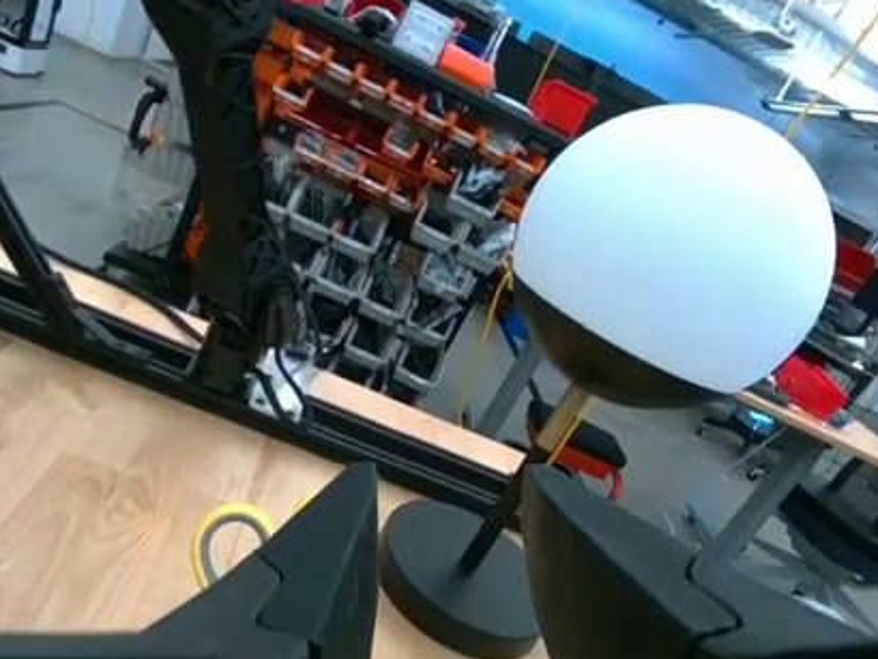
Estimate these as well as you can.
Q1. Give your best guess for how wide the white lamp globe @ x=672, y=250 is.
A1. 18.4 cm

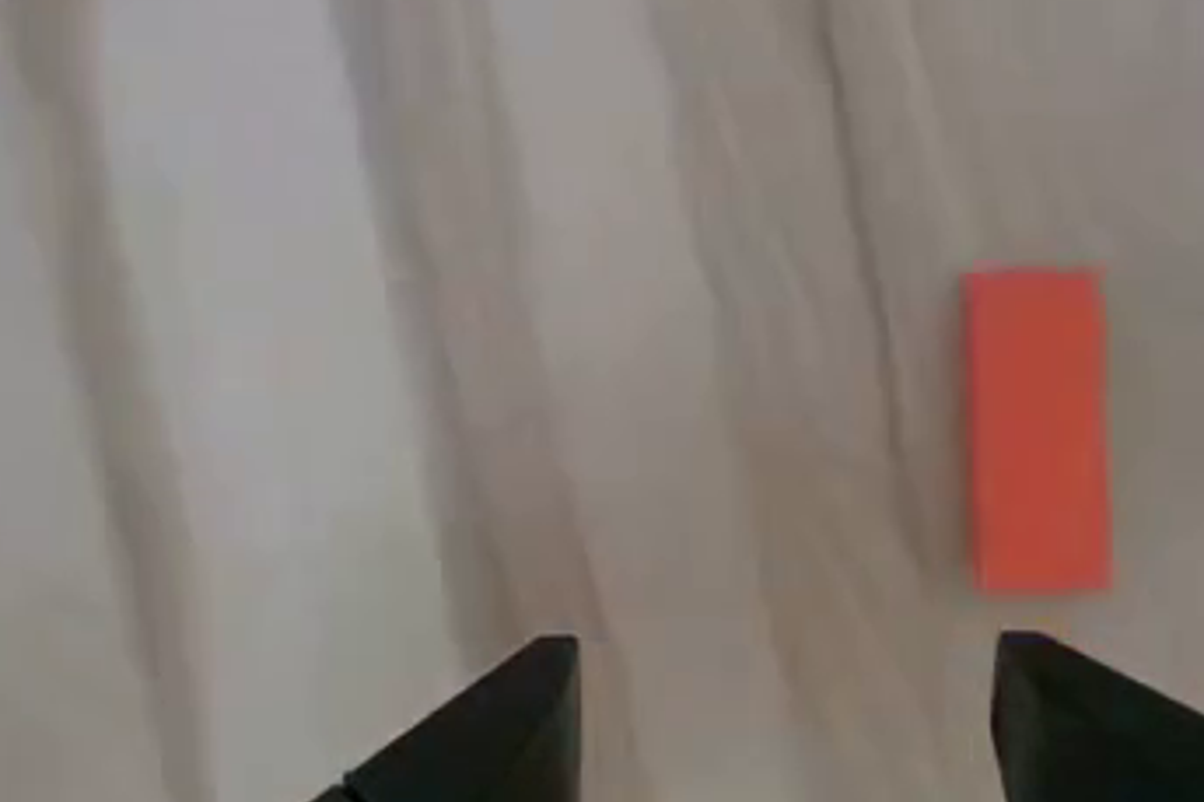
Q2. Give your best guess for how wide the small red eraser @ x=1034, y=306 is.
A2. 2.0 cm

